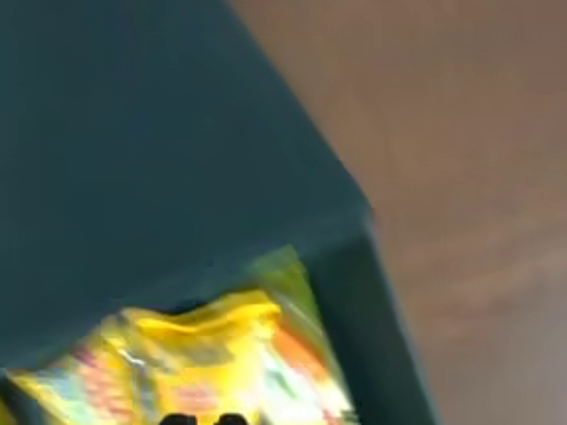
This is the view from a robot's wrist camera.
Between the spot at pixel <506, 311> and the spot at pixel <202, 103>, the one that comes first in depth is the spot at pixel <202, 103>.
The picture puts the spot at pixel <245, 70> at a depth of 29 cm.
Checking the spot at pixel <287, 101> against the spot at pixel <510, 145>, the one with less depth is the spot at pixel <287, 101>.
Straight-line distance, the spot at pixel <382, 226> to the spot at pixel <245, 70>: 12 cm.
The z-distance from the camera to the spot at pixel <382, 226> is 36 cm.
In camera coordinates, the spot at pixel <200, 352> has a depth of 28 cm.
